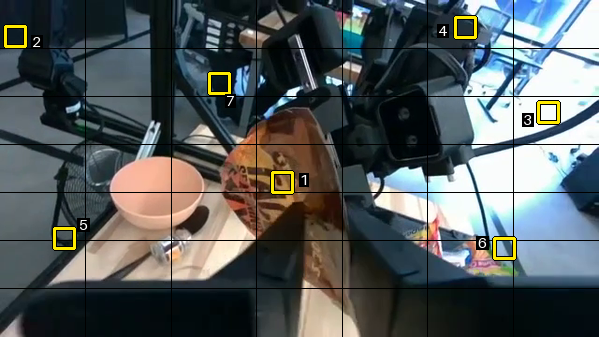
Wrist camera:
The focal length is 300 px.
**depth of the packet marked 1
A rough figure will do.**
0.1 meters

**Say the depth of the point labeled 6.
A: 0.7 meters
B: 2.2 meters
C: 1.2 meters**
B: 2.2 meters

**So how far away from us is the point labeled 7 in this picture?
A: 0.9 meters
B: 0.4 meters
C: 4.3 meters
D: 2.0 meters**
D: 2.0 meters

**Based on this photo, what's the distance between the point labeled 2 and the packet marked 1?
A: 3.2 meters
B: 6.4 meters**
A: 3.2 meters

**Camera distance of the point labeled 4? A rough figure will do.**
0.2 meters

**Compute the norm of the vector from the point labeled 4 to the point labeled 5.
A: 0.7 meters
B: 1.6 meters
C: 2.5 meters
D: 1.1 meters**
B: 1.6 meters

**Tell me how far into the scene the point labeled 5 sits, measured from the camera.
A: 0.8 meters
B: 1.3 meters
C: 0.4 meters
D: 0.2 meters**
B: 1.3 meters

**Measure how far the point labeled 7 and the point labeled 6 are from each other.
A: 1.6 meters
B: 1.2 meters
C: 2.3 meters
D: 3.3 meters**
C: 2.3 meters

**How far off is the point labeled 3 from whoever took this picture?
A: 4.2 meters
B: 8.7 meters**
A: 4.2 meters

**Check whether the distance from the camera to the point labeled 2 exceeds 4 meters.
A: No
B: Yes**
A: No

